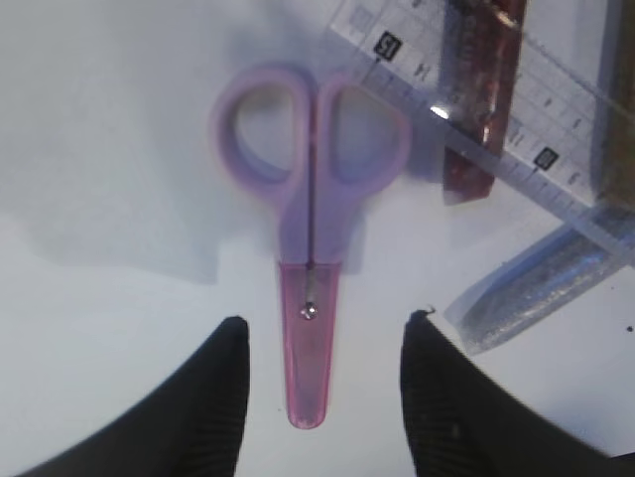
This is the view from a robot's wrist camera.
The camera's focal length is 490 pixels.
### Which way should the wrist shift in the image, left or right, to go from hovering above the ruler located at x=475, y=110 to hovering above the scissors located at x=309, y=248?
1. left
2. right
1. left

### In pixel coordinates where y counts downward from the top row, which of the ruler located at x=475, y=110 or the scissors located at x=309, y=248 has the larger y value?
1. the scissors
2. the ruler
1. the scissors

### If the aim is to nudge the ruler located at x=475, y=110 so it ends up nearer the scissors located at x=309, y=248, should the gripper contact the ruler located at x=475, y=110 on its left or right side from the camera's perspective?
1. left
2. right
2. right

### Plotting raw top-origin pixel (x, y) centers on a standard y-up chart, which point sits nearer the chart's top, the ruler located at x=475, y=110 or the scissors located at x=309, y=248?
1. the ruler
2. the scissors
2. the scissors

